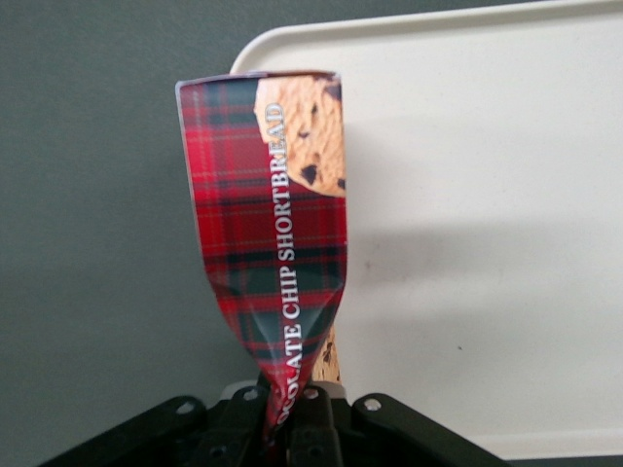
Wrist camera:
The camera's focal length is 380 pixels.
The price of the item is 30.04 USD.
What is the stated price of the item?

The stated price of the item is 30.04 USD.

Checking: how far is pixel (x=142, y=287) from my camera right now (centimetres)? No need to be exact. Reply in plain English.

Pixel (x=142, y=287) has a depth from the camera of 24 centimeters.

What distance is the tray @ (x=486, y=244) from the camera at (centimetres)? No need to be exact. Reply in plain English.

The photo places the tray @ (x=486, y=244) at a depth of 22 centimeters.

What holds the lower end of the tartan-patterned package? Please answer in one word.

Gripper

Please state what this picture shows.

The picture shows a black gripper holding a red and green tartan package of chocolate chip shortbread, with a white tray on a dark grey surface.

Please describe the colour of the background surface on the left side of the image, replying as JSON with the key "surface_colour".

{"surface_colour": "dark grey"}

how far is it the red cookie box @ (x=274, y=244) to the tray @ (x=486, y=244)
Measure in centimetres. No need to be exact. Reply in plain English.

Going straight from the red cookie box @ (x=274, y=244) to the tray @ (x=486, y=244) covers 17 centimeters.

